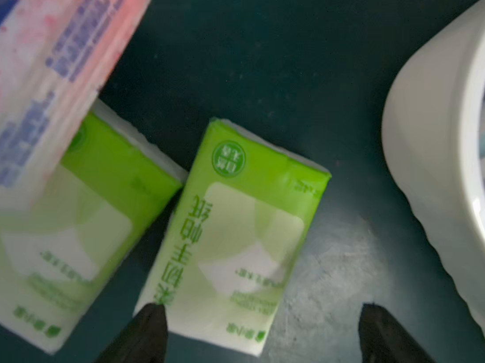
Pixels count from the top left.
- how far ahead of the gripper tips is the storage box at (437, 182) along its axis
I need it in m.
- Approximately 0.013 metres
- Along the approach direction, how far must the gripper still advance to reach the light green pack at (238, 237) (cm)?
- Approximately 2.4 centimetres
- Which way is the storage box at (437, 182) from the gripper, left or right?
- Right
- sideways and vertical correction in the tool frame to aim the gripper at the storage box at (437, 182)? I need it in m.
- 0.051 metres right, 0.042 metres up
